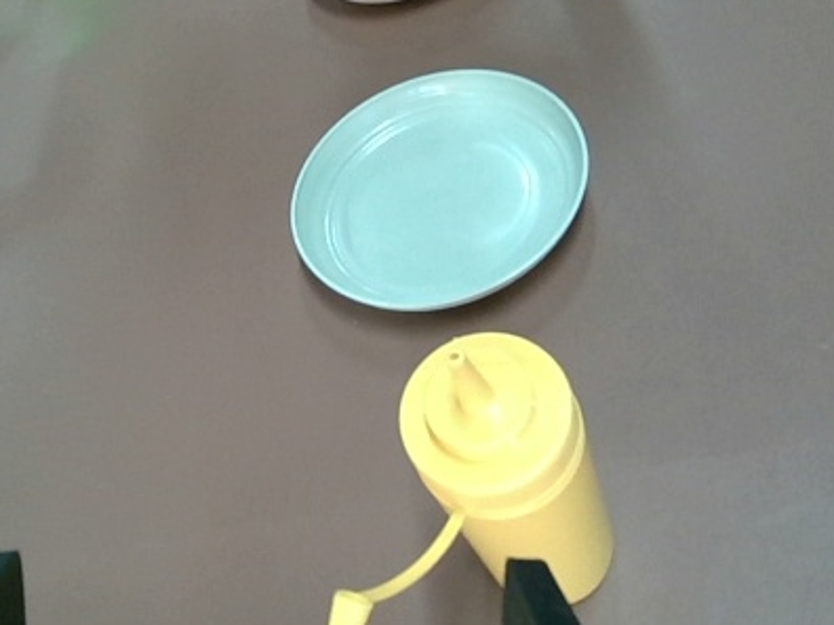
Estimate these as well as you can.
Query: Where's the mint green plate @ (441,188) relative to the claw, left or right? Answer in a sentence.
Result: The mint green plate @ (441,188) is positioned to the gripper's right.
Query: What vertical offset, in the gripper frame, lies between the mint green plate @ (441,188) and the gripper's approach axis? Answer in a sentence.
Result: According to the wrist camera, the mint green plate @ (441,188) sits relative to the claw's center line at 7.7 centimeters up.
Query: Lateral offset direction of the yellow squeeze bottle @ (512,468) relative to the TCP: left or right? Answer in a sentence.
Result: Measured against the claw, the yellow squeeze bottle @ (512,468) lies right.
Query: What's the remaining forward stroke to the yellow squeeze bottle @ (512,468)? Answer in a sentence.
Result: The yellow squeeze bottle @ (512,468) lies ahead of the gripper tips, along the gripper axis, by 10.5 centimeters.
